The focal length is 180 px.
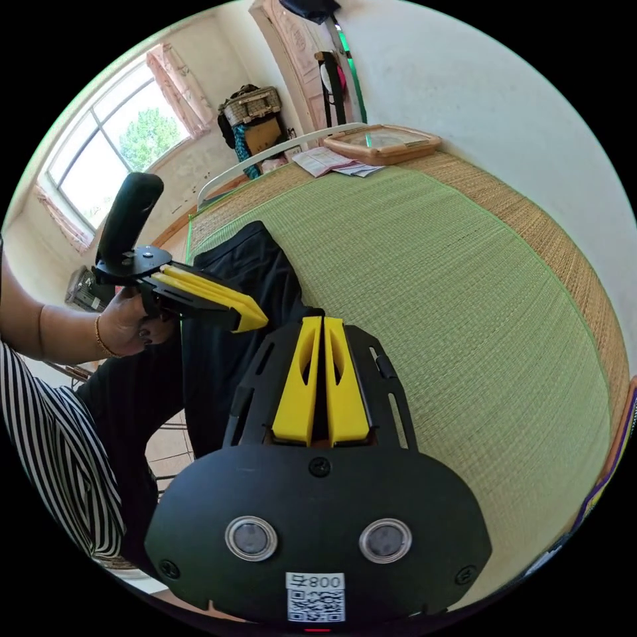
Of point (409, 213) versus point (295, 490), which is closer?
point (295, 490)

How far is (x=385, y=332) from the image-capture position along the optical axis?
221 millimetres

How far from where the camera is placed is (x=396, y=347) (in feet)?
0.688

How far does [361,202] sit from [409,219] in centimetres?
11.4

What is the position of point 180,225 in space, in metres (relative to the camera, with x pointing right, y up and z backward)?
(-1.956, 1.414, -1.951)

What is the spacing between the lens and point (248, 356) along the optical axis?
231mm

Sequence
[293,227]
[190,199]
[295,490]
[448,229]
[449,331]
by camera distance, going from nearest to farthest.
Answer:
[295,490] < [449,331] < [448,229] < [293,227] < [190,199]

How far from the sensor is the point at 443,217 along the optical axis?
0.273m

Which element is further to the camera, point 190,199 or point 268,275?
point 190,199

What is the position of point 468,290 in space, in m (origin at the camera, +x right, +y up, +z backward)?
(0.210, 0.050, -0.210)

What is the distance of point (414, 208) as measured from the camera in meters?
0.298

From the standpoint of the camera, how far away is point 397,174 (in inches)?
14.50

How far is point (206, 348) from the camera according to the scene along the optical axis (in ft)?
0.805

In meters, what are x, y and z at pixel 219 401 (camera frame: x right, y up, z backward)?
(-0.131, -0.098, -0.212)

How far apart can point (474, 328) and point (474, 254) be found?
13.8 centimetres

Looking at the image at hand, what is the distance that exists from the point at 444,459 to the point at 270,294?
303 millimetres

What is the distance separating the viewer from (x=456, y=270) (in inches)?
8.91

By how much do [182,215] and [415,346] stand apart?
3020mm

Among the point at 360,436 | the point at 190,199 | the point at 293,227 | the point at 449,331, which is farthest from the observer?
the point at 190,199

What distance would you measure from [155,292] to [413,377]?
287 mm

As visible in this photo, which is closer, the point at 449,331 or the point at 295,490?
the point at 295,490

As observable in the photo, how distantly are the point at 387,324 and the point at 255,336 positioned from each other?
6.74 inches

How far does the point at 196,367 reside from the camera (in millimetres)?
235
